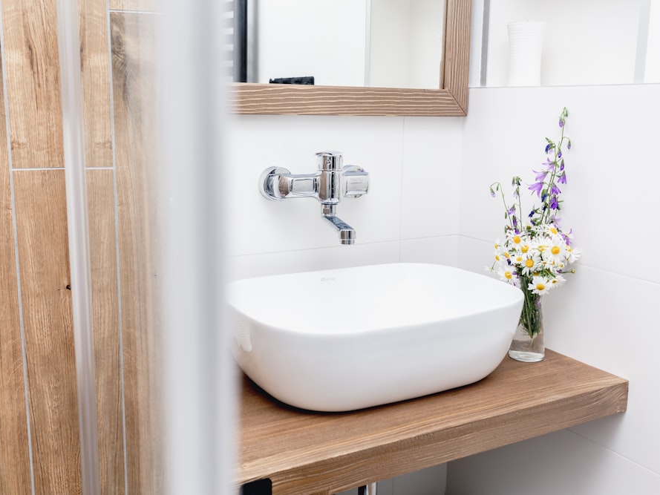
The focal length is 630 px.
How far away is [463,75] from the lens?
151 cm

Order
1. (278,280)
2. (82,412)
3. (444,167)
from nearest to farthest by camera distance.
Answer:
(82,412), (278,280), (444,167)

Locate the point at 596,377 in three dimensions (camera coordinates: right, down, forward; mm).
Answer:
(513, 250, 1212)

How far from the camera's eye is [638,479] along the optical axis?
1.20 meters

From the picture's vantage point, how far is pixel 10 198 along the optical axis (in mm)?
1100

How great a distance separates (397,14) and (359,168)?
0.37 meters

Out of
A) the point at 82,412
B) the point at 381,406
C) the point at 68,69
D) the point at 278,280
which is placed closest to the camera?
the point at 68,69

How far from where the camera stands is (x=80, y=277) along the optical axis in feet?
2.09

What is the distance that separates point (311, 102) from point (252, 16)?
0.69 feet

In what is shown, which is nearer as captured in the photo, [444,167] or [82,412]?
[82,412]

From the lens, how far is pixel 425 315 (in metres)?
1.35

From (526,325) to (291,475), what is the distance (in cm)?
62

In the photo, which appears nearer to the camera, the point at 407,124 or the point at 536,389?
the point at 536,389

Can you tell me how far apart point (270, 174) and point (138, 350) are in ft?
3.26

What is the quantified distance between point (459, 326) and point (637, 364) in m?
0.40

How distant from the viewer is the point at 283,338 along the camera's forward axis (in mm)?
952

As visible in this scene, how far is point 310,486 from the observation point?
2.99 feet

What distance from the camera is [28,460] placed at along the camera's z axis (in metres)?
1.18

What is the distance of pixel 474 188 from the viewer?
1.55 metres

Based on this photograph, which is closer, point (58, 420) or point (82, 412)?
point (82, 412)

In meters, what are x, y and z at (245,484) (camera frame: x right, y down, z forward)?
(-0.12, 0.33, 0.87)

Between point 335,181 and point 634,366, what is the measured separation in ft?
2.22

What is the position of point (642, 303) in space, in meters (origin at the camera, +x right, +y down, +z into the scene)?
(0.57, 0.10, 1.16)
